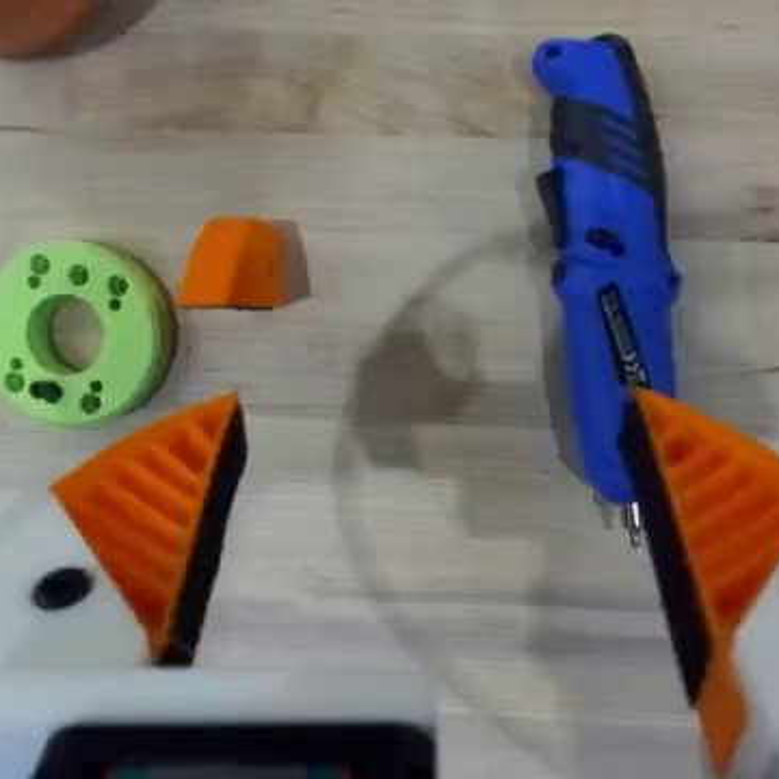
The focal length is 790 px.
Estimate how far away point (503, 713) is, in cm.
39.5
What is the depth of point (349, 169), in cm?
37.8
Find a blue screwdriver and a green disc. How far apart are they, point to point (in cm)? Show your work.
Blue screwdriver: pixel (615, 280), depth: about 33.4 cm
Green disc: pixel (57, 271), depth: about 37.0 cm
Difference in the image plane: about 25.2 cm
Depth difference = 37.0 - 33.4 = 3.6 cm
Total distance = sqrt(difference in the image plane^2 + depth difference^2) = sqrt(25.2^2 + 3.6^2) = 25.5 cm
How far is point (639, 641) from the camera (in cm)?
38.8
